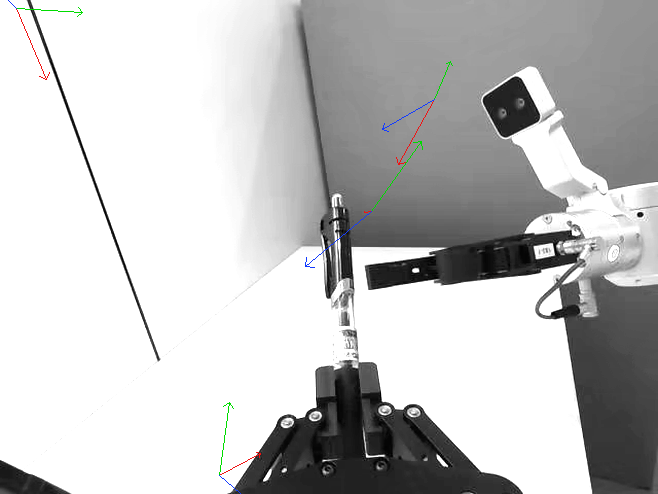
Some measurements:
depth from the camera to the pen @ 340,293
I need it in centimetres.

19 cm

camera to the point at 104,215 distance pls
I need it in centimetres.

50 cm

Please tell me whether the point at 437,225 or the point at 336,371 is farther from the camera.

the point at 437,225

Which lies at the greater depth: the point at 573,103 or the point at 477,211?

the point at 477,211

